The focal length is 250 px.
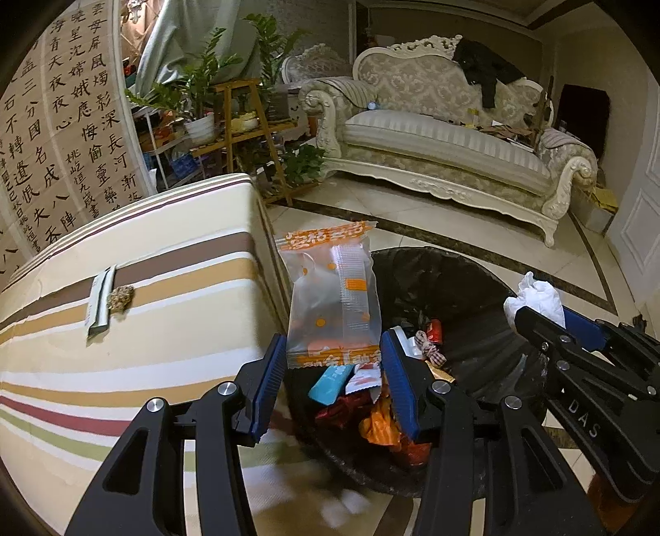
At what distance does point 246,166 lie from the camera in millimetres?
1214

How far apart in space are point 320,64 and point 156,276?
3.466 meters

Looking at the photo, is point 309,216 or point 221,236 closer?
point 221,236

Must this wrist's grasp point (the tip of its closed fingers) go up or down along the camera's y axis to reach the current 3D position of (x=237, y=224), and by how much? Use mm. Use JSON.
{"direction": "up", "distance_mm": 87}

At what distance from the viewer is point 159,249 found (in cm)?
21.1

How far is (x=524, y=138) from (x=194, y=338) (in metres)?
1.769

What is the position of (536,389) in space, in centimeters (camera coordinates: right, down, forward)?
(19.7, 10.8, 16.7)

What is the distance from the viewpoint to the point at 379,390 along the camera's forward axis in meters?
0.193

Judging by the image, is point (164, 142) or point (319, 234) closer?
point (319, 234)

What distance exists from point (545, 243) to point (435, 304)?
1.455 metres

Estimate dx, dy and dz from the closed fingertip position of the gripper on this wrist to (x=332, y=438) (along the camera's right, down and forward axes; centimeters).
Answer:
(0.0, 9.1, 4.0)

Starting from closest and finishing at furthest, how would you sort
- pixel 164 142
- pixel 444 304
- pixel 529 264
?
pixel 444 304, pixel 164 142, pixel 529 264

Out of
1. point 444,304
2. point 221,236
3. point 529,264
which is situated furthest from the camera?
point 529,264

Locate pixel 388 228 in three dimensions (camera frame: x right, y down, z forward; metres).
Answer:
(0.281, -0.252, 1.259)

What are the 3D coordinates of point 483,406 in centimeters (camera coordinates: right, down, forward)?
(5.3, 4.6, 7.0)

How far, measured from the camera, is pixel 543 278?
38.55 inches

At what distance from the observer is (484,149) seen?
3.359 ft

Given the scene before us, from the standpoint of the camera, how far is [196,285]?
176 mm

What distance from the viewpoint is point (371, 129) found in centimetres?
122.1

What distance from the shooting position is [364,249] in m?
0.125

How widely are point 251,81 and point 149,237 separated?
1045 millimetres

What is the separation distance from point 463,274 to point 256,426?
297mm

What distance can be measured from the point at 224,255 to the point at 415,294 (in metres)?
0.247

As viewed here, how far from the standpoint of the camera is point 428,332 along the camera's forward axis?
0.321 metres

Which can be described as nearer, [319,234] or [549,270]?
[319,234]

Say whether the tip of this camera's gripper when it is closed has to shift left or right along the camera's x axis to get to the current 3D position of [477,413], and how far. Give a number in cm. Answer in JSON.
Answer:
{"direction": "right", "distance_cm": 4.7}

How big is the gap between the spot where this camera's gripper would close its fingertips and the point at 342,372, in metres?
0.097
